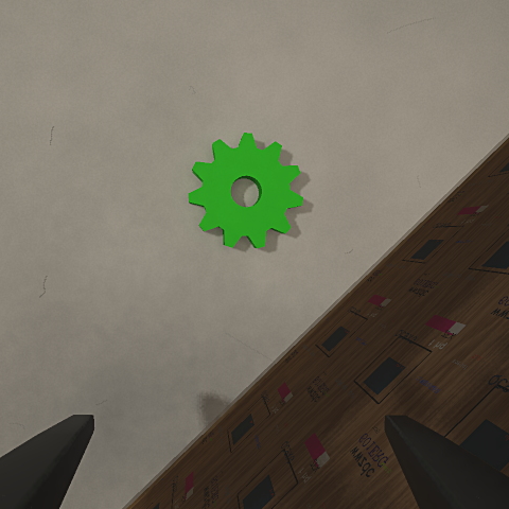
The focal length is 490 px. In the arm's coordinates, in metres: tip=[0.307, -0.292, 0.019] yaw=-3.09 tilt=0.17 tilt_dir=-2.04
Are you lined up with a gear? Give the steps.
Gear: pixel (253, 171)
Spot straight below the gripper: (226, 364)
Gap right in the picture ~ 0.011 m
Gap up in the picture ~ 0.079 m
Picture right, in the arm's axes = (cos(yaw), sin(yaw)) = (cos(-3.09), sin(-3.09)) = (-0.999, -0.052)
Picture up, in the arm's axes = (-sin(yaw), cos(yaw)) = (0.052, -0.999)
Move = gap right * picture right + gap up * picture up = 0.011 * (-0.999, -0.052) + 0.079 * (0.052, -0.999) = (-0.007, -0.079) m
New position = tip + move = (0.307, -0.292) + (-0.007, -0.079) = (0.300, -0.371) m
Length of the move = sqrt((-0.007)**2 + (-0.079)**2) = 0.079 m
Lined up (within 0.02 m)? 0.079 >= 0.02, so no
